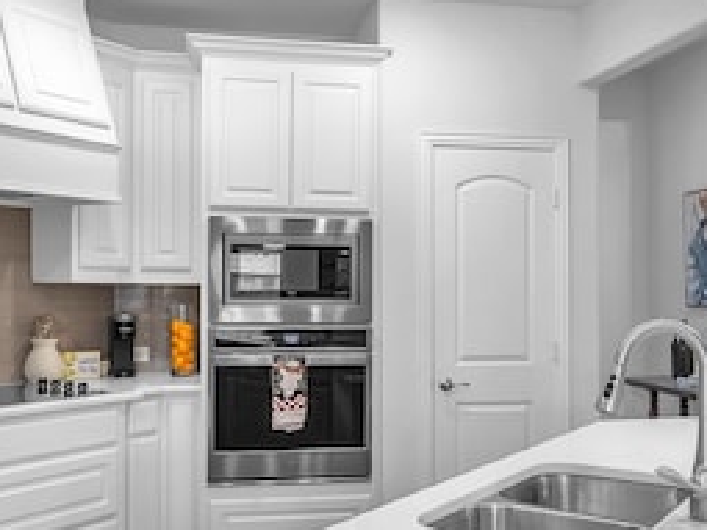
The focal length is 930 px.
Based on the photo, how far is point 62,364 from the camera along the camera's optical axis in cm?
385

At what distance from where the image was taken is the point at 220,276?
378 centimetres

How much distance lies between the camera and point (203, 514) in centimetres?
377

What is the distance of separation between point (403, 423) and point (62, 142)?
5.93ft

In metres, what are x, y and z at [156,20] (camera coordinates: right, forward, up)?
(-0.93, 4.35, 1.15)

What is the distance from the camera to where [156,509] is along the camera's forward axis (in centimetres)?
373

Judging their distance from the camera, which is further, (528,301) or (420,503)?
(528,301)

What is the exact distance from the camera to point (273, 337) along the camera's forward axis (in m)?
3.83

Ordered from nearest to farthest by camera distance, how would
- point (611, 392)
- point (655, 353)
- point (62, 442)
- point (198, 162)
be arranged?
point (611, 392) < point (62, 442) < point (198, 162) < point (655, 353)

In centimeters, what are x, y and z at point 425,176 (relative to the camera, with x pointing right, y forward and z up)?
(32, 402, 39)

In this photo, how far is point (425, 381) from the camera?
4.03 metres

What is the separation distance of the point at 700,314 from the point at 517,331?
4.36 feet

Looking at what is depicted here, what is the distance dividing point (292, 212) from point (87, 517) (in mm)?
1415

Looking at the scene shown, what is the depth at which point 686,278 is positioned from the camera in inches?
196

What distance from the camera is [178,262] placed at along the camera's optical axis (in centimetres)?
400

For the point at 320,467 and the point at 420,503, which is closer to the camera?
the point at 420,503

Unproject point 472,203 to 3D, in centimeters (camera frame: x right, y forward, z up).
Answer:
(53, 408, 27)

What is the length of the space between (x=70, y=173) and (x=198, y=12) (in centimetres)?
119

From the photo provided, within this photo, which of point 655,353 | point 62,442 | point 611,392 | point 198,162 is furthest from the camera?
point 655,353

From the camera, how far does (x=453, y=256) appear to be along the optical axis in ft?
13.3

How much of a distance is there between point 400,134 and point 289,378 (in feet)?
3.75

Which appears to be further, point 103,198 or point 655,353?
point 655,353

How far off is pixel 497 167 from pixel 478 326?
2.32 ft
